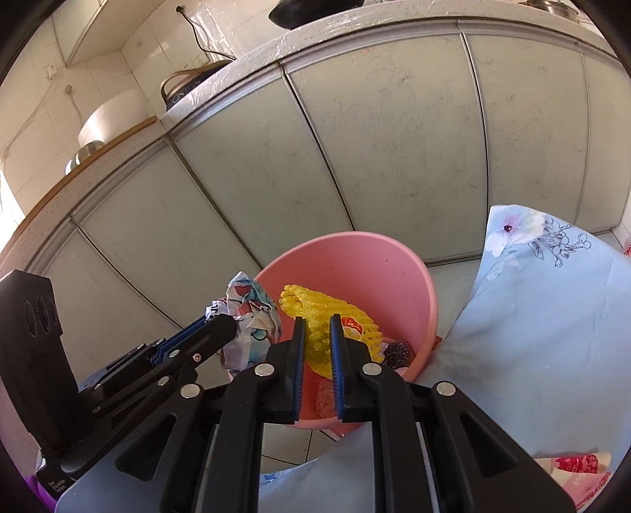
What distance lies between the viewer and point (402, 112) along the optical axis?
0.430 m

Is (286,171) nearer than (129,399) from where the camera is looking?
No

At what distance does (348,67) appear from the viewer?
0.378 metres

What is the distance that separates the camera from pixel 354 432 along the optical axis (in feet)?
0.478

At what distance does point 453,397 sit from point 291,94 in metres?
0.566

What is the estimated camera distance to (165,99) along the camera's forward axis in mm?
581

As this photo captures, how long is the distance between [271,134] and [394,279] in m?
0.453

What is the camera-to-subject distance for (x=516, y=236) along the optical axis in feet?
0.623

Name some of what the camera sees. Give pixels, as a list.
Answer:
- blue floral cloth (544, 316)

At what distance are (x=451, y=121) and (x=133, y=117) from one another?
3.250 feet

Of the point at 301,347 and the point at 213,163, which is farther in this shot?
the point at 213,163

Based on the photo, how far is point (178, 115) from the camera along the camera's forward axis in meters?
0.482

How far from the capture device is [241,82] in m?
0.423

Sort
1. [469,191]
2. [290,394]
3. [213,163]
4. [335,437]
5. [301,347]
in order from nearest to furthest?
[290,394] → [301,347] → [335,437] → [469,191] → [213,163]

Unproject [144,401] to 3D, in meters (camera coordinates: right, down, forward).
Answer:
(-0.069, 0.056, 0.067)

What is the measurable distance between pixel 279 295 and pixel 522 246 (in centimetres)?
29.8

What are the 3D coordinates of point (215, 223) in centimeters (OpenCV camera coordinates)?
(-31.7, -11.8, 71.1)

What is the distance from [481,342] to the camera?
0.490ft
